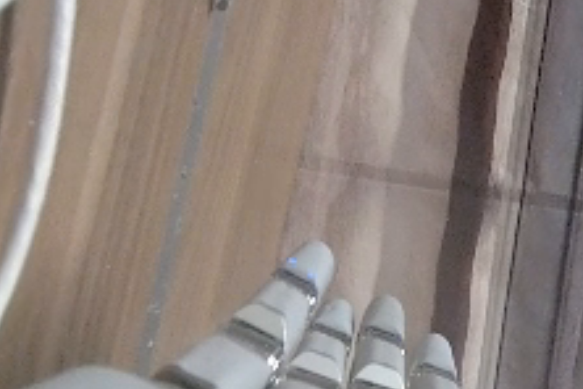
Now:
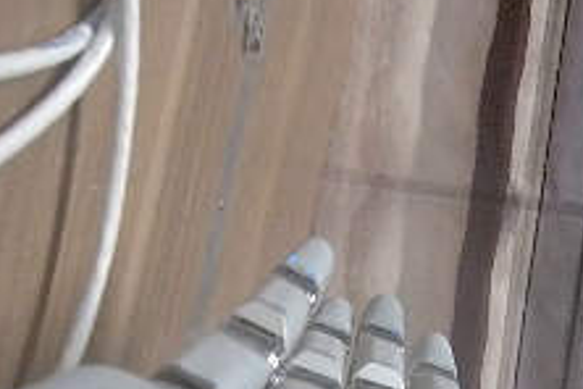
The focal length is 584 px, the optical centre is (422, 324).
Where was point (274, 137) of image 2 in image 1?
[246, 112]
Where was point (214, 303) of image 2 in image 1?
[177, 277]
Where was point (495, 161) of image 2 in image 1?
[476, 152]
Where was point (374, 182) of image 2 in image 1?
[352, 171]
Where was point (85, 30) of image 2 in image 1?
out of view
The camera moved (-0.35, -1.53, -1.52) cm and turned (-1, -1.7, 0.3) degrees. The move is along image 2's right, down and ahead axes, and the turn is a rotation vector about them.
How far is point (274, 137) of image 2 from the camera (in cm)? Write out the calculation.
In image 1: (246, 112)
Lens distortion: small, but non-square pixels can throw off triangulation
Estimated depth: about 37.5 cm
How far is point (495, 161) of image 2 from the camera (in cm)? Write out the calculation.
In image 1: (476, 152)
Lens distortion: small, but non-square pixels can throw off triangulation
Estimated depth: about 56.0 cm
